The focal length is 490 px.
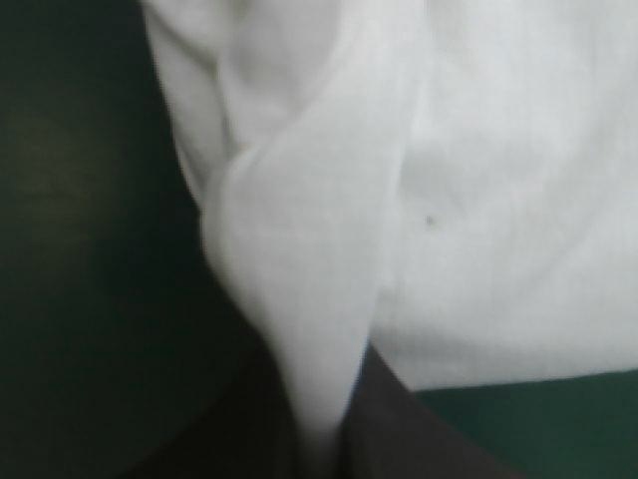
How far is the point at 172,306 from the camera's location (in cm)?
11.8

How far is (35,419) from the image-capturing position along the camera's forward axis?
12.5 centimetres

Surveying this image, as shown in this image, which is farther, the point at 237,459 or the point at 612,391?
the point at 612,391

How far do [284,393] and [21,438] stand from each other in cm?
8.9

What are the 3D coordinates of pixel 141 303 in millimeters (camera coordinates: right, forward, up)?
(-41, 117, -21)

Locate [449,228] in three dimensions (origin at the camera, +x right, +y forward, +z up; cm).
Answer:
(2.8, 10.4, -0.3)

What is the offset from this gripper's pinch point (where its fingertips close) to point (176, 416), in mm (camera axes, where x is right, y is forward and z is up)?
(-37, 8, -20)

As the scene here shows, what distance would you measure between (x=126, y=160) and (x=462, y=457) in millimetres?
85

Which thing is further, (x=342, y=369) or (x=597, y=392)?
(x=597, y=392)

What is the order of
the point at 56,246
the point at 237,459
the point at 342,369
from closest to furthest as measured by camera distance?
the point at 237,459 < the point at 342,369 < the point at 56,246

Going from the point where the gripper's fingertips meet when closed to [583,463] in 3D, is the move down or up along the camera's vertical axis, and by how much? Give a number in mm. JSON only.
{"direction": "down", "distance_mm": 39}

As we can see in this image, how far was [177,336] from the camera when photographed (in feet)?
0.40

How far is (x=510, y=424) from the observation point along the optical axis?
133mm

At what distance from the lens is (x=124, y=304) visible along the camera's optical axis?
117 millimetres

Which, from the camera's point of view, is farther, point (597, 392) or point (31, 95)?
point (597, 392)

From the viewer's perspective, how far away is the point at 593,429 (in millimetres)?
138

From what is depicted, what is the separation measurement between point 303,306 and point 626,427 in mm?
107

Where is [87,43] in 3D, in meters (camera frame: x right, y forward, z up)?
(-0.045, 0.099, 0.034)

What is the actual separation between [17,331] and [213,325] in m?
0.05

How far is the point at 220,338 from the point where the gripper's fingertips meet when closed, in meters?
0.03

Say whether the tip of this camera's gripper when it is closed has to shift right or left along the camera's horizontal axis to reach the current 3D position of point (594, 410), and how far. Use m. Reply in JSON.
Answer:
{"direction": "right", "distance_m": 0.074}

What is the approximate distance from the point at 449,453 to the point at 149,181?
0.08m

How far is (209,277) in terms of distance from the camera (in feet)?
0.38

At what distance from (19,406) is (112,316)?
0.04 meters

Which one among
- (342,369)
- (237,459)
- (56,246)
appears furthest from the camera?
(56,246)

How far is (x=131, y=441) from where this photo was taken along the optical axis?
0.423 ft

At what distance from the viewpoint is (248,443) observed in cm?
6.6
